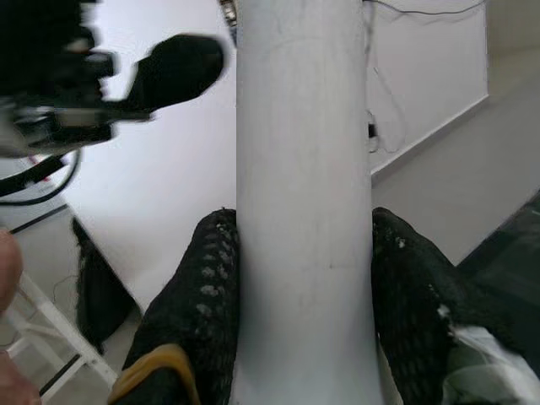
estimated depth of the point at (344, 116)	7.5 centimetres.
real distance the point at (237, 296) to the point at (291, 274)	1.3 centimetres.
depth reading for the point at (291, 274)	7.5 centimetres.
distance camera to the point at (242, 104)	8.3 centimetres.
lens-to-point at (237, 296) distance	7.6 centimetres.
